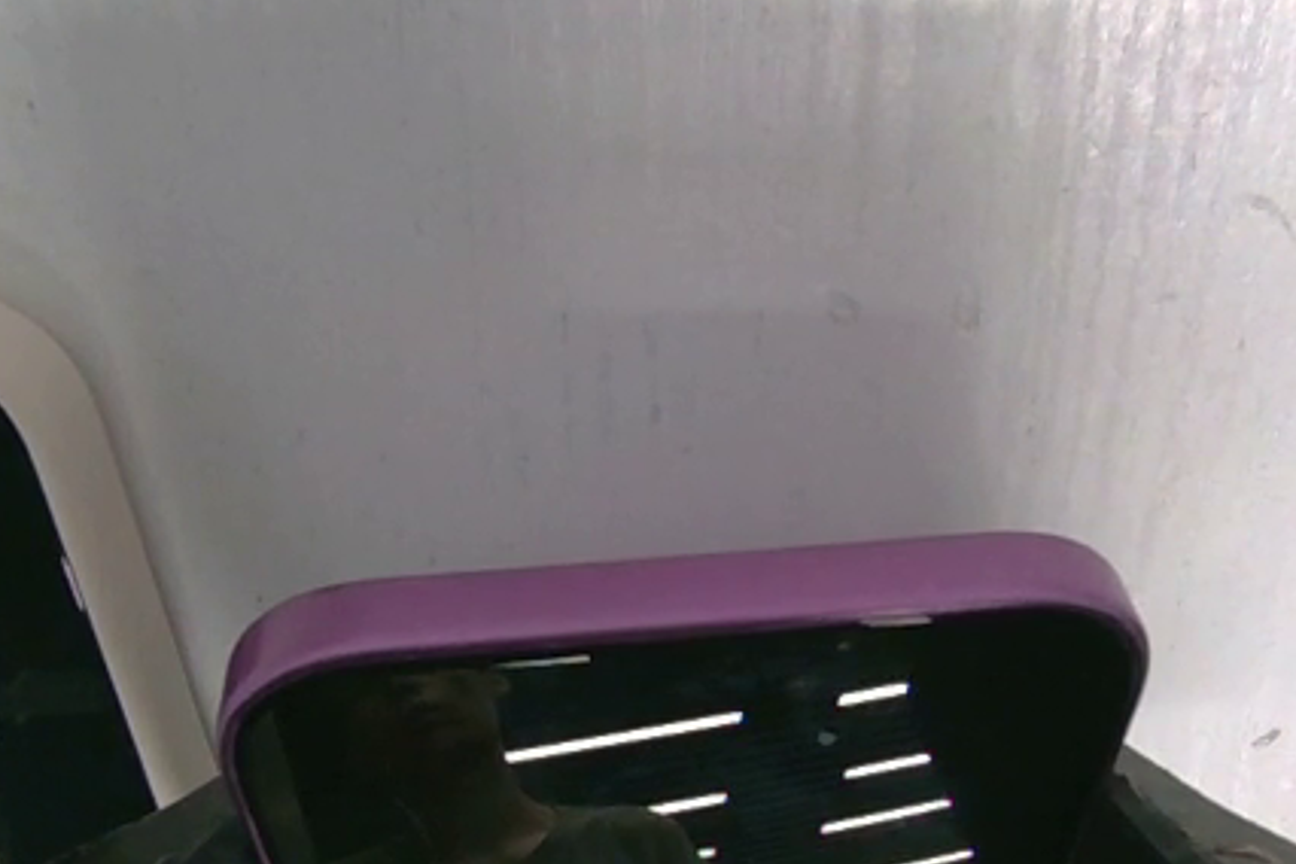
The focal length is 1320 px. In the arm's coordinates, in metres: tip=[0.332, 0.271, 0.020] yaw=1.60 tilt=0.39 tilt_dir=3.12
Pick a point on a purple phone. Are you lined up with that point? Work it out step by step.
Purple phone: at (661, 798)
Going straight down, the gripper lands at: (702, 721)
Offset right in the image ≈ -0.004 m
Offset up in the image ≈ 0.014 m, ignoring height (the point only appears below the landing spot because of the viewpoint)
Image right, in the arm's axes = (cos(yaw), sin(yaw)) = (cos(1.60), sin(1.60)) = (-0.029, 1.000)
Image up, in the arm's axes = (-sin(yaw), cos(yaw)) = (-1.000, -0.029)
Move = offset right · image right + offset up · image up = -0.004 · (-0.029, 1.000) + 0.014 · (-1.000, -0.029) = (-0.014, -0.004) m
Goal = tip + move = (0.332, 0.271) + (-0.014, -0.004) = (0.318, 0.267) m
Length of the move = √((-0.014)² + (-0.004)²) = 0.015 m
Lined up (within 0.02 m)? 0.015 < 0.02, so yes
